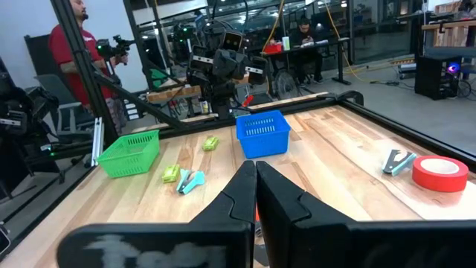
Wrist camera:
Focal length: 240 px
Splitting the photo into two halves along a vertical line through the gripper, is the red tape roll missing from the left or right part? left
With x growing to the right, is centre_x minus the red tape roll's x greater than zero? no
